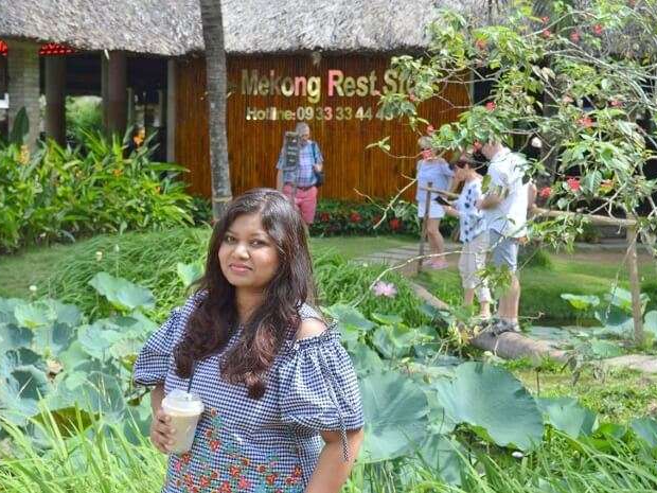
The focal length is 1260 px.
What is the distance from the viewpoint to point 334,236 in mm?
14633

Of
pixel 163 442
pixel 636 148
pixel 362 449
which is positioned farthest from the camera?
pixel 636 148

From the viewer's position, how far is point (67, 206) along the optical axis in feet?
39.8

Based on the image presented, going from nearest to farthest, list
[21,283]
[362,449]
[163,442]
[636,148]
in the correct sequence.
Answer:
1. [163,442]
2. [362,449]
3. [636,148]
4. [21,283]

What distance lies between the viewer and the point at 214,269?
10.1 ft

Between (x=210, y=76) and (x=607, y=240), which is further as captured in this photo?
(x=607, y=240)

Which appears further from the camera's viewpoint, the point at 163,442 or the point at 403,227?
the point at 403,227

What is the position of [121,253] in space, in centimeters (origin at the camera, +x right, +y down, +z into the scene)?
(-154, 6, 932)

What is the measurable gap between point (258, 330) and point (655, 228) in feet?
11.2

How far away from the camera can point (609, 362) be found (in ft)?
24.0

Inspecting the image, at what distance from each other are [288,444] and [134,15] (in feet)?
41.7

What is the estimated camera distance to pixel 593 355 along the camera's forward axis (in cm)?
629

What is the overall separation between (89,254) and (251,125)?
633 centimetres

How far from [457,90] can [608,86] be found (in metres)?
9.18

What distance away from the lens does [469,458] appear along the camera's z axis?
13.6ft

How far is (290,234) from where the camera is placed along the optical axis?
300 centimetres

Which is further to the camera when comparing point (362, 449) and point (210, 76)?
point (210, 76)

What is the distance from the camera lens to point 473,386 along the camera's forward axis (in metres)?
4.35

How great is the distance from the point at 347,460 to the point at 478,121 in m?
3.08

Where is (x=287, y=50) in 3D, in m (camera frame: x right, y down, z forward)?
(-0.48, -2.32, 14.84)

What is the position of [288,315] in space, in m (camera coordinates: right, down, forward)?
(-0.09, 0.16, 2.93)

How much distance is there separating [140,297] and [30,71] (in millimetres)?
8110

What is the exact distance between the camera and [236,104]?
15.5 metres
